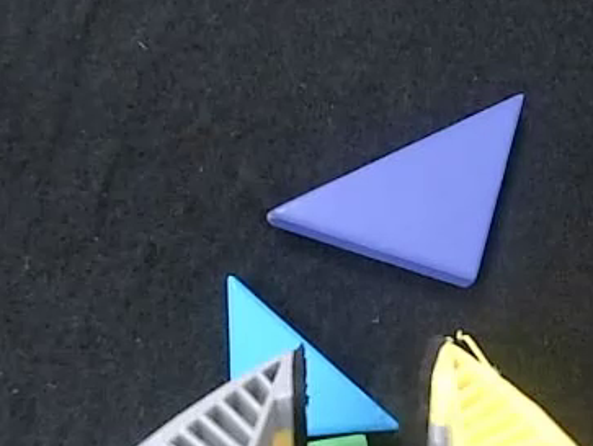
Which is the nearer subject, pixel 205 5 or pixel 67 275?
pixel 67 275

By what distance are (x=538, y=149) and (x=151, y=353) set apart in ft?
0.333

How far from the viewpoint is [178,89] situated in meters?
0.179

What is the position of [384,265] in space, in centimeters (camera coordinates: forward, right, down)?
(16.7, 2.0, 1.0)

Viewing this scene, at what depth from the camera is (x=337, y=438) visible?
0.147 meters

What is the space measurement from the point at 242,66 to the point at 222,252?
46 millimetres

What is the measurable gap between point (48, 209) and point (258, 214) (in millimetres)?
46

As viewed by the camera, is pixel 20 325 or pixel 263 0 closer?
pixel 20 325

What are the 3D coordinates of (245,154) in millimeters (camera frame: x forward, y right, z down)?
(174, -12, -16)

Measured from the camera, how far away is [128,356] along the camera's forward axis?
16.0cm

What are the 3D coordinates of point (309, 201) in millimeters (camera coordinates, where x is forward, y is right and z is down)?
(164, 3, -5)

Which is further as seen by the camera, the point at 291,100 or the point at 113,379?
the point at 291,100

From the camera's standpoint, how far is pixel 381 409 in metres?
0.149

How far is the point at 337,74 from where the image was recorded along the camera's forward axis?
0.181 meters

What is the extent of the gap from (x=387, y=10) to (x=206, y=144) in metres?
0.057

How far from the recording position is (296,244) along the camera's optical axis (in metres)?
0.168

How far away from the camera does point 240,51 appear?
182 mm

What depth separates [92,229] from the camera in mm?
168

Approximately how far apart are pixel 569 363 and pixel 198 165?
3.74 inches

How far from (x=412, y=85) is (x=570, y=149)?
4.1 cm

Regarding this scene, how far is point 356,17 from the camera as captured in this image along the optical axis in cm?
18.6
